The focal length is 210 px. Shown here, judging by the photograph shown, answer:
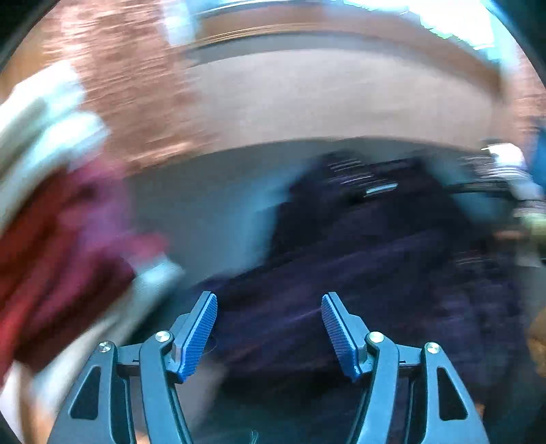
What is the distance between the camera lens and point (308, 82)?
539mm

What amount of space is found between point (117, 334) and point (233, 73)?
72.0 cm

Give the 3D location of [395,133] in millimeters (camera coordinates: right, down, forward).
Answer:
(479, -399, 627)

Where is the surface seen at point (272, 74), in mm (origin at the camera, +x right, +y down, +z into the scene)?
(8, -517, 526)

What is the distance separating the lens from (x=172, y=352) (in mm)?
69

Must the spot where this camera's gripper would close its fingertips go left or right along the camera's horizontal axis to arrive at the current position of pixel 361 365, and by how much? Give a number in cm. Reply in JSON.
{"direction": "right", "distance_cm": 3.4}

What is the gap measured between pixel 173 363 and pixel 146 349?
1.3 cm

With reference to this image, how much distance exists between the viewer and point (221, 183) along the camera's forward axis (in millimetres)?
428

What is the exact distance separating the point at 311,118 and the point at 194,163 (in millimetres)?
422

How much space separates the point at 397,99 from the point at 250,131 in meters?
0.554

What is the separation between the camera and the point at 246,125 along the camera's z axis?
0.670m

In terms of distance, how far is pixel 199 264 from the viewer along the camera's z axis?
289 millimetres

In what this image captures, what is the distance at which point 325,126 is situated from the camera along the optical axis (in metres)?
0.656

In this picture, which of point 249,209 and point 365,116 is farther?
point 365,116

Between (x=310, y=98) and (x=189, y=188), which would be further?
(x=310, y=98)

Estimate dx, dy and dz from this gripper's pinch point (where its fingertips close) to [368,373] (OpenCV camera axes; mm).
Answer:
(36, 14, -71)

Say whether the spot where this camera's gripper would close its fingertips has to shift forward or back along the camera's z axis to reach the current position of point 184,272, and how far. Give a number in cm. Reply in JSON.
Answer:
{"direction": "forward", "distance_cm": 15.1}

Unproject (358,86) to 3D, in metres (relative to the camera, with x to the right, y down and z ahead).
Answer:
(0.295, -0.504, 0.524)

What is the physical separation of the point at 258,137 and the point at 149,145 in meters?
0.382

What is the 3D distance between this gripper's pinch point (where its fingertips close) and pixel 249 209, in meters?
0.240

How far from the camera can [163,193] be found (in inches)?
17.82

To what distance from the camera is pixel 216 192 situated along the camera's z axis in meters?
0.409

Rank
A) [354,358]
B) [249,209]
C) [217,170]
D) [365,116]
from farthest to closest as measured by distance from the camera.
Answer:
[365,116]
[217,170]
[249,209]
[354,358]

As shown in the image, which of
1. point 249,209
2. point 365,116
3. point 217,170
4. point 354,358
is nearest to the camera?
point 354,358

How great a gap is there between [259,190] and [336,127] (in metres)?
0.478

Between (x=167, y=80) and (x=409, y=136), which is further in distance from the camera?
(x=409, y=136)

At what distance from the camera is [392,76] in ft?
1.526
